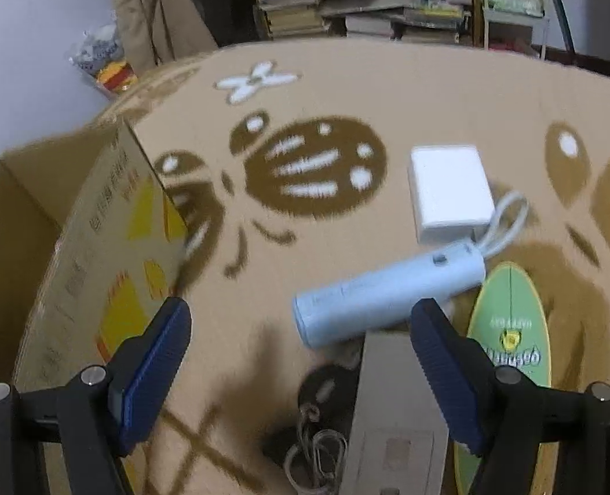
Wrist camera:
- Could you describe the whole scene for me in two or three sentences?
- A surface covered in a beige cloth with brown and white butterfly-like patterns holds a light blue cylinder with a loop, a small white block, a grey rectangular item and a green oval piece. An open cardboard box stands on the left, and dark gripper fingers reach in from the bottom. Behind the surface there are stacks of what look like books or papers.
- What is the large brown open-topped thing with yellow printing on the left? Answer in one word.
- Box
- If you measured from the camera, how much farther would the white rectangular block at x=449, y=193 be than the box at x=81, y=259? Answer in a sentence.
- The white rectangular block at x=449, y=193 is 0.065 m farther back.
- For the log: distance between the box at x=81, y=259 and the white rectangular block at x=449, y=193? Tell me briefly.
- ~0.208 m
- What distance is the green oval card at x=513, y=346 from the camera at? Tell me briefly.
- Somewhere near 0.164 m.
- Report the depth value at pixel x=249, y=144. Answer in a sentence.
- Pixel x=249, y=144 sits about 0.307 m away.
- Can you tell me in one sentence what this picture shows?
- A two-fingered gripper is held over a patterned tan cloth with several small objects on it and an open carton at the side.
